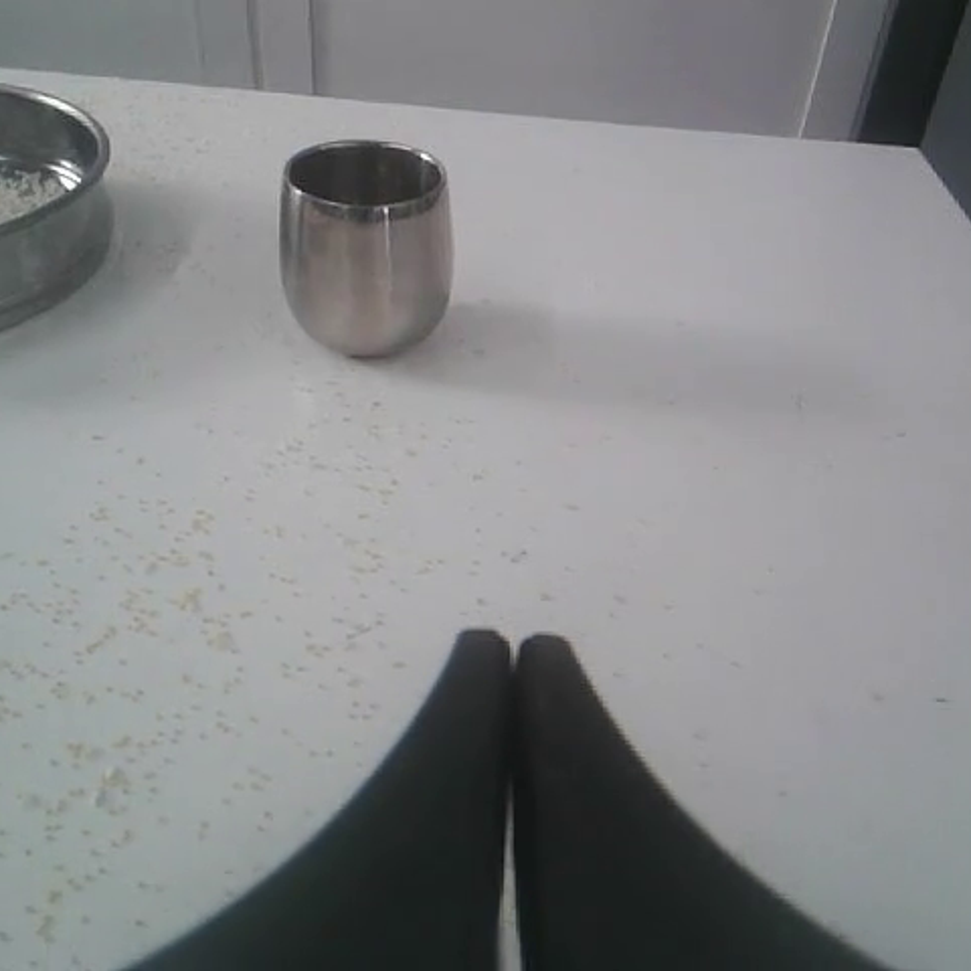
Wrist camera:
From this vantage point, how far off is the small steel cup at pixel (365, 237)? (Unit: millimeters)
Depth: 408 millimeters.

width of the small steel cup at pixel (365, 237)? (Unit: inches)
My estimate is 2.8 inches.

